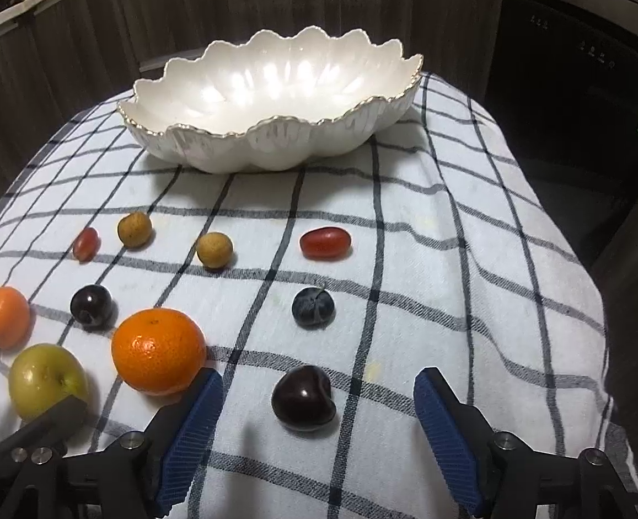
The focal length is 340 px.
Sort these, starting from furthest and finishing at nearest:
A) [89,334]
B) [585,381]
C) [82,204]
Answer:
[82,204] → [89,334] → [585,381]

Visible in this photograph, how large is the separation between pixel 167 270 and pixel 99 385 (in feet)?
0.283

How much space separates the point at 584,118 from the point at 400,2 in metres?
0.515

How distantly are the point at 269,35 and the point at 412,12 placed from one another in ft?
1.773

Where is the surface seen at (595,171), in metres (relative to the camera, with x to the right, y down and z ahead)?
(0.543, -0.182, 0.488)

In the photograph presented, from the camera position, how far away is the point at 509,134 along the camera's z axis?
70.0 cm

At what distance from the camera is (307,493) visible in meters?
0.118

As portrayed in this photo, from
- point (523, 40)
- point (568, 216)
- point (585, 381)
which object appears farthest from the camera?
point (523, 40)

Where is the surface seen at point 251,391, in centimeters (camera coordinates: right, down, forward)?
(-3.3, 6.3, 15.2)

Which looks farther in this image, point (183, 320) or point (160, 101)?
point (160, 101)

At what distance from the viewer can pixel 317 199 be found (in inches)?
9.50

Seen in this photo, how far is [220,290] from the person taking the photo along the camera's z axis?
193 millimetres

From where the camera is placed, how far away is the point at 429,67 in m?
0.786

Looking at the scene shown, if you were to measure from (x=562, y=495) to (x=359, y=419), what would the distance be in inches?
4.05

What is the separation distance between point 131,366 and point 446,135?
308mm

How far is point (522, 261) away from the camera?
18.8 centimetres

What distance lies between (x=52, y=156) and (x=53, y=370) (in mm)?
368

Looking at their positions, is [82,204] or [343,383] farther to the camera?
[82,204]

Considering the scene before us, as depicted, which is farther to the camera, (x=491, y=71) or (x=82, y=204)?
(x=491, y=71)

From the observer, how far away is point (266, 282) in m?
0.196

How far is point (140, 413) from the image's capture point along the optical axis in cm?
14.3

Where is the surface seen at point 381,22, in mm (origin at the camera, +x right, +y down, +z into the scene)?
(157, -605, 701)

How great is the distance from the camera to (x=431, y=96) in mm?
347
